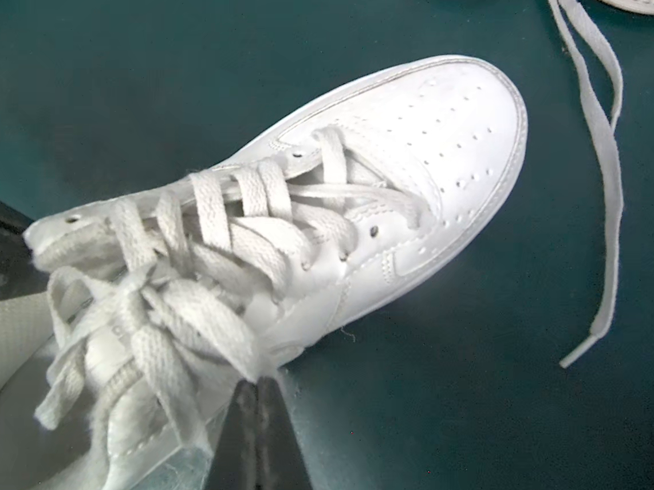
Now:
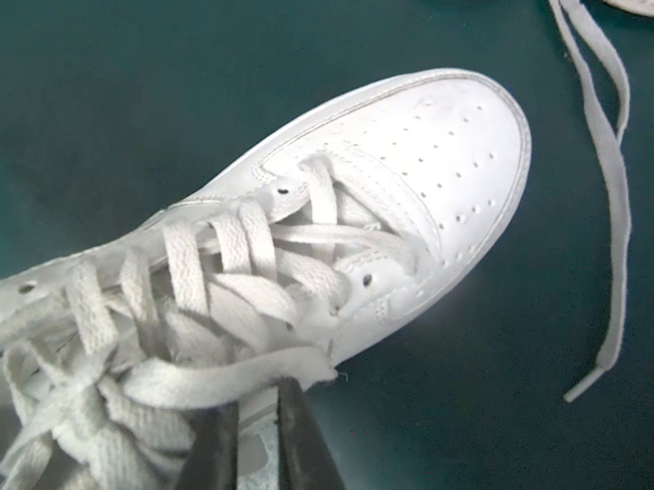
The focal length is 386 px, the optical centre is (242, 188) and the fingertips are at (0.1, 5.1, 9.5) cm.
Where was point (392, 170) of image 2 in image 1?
[398, 140]
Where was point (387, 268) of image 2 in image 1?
[393, 221]
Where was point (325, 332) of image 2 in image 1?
[336, 276]
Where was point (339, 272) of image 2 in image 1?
[348, 220]
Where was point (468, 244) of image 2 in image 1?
[467, 208]
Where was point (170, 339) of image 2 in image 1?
[198, 267]
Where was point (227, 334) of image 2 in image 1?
[249, 266]
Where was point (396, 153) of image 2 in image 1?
[401, 126]
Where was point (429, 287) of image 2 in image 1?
[431, 245]
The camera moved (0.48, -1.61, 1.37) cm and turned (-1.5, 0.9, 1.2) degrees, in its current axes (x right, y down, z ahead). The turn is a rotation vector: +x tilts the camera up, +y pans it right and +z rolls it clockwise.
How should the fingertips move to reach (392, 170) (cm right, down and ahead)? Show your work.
In image 1: (398, 140)
Lens distortion: small
Corrected for the turn = (398, 140) rotated by (1.5, -0.9, -1.2) degrees = (390, 127)
Shift in y = 127 − 170 = -43 px
Pixels from centre = 127 − 188 = -61 px
Depth = (focal length × move down − pixels from centre × move ahead) / shift = (386 × (-1.61) − (-61) × 1.37) / (-43) = (-621.46 − (-83.57)) / (-43) = -537.89 / (-43) = 12.5 cm
Right of the camera = (x − centre x) × depth / focal length = (392 − 242) × 12.5 / 386 = 4.9 cm
Down from the camera = (y − centre y) × depth / focal length = (170 − 188) × 12.5 / 386 = -0.6 cm
From the fingertips = (right, down, depth) − fingertips = (4.9, -0.6, 12.5) − (0.1, 5.1, 9.5) = (4.8, -5.7, 3.0) cm
Between the fingers? no
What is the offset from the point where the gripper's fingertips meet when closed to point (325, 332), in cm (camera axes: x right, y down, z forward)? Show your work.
In image 1: (336, 276)
Lens distortion: small
Corrected for the turn = (336, 276) rotated by (1.5, -0.9, -1.2) degrees = (331, 263)
Shift in y = 263 − 332 = -69 px
Pixels from centre = 263 − 188 = 75 px
Depth = (focal length × move down − pixels from centre × move ahead) / shift = (386 × (-1.61) − 75 × 1.37) / (-69) = (-621.46 − 102.75) / (-69) = -724.21 / (-69) = 10.5 cm
Right of the camera ≈ 2.3 cm
Down from the camera ≈ 3.7 cm
From the fingertips = (right, down, depth) − fingertips = (2.3, 3.7, 10.5) − (0.1, 5.1, 9.5) = (2.2, -1.4, 1.0) cm
Between the fingers? no
